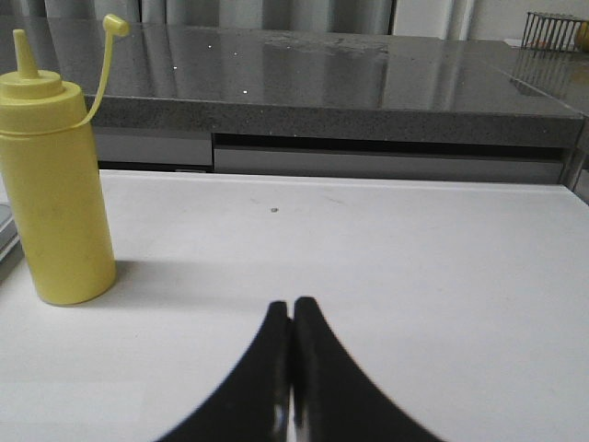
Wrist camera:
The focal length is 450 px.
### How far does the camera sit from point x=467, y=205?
Roughly 0.54 m.

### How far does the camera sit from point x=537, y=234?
Roughly 0.49 m.

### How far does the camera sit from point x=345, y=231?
Roughly 0.48 m.

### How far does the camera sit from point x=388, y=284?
Roughly 0.40 m.

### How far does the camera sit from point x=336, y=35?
Roughly 1.04 m.

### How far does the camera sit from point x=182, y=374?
Roughly 0.31 m.

